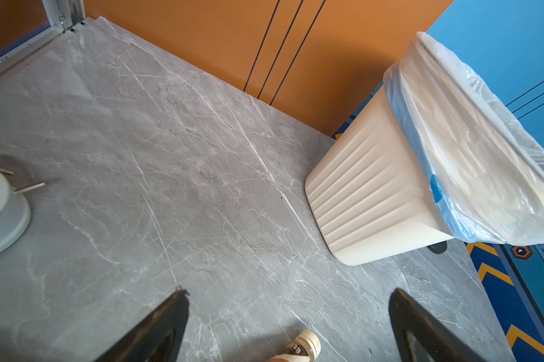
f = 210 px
### To get the bag at 507,197 out of the picture by the shortest sideways route, do I slide it left or right?
right

### Should a rope on the bag at 507,197 be pulled leftwards to centre it in the frame?
yes

